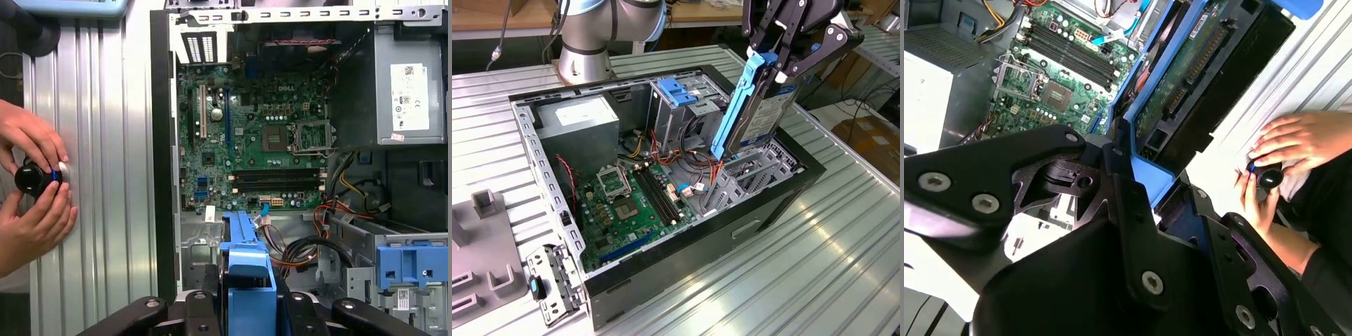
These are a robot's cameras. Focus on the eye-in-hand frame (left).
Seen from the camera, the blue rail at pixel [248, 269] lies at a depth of 12.3 centimeters.
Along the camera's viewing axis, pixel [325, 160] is 46.4 centimeters out.
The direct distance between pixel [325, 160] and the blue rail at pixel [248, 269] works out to 38.2 centimeters.
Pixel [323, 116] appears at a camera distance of 45.9 centimeters.
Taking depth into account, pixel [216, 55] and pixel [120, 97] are 18.2 centimeters apart.
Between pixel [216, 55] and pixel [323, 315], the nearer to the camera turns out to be pixel [323, 315].
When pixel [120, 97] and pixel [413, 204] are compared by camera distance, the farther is pixel [120, 97].
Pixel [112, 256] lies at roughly 48.2 centimeters from the camera.
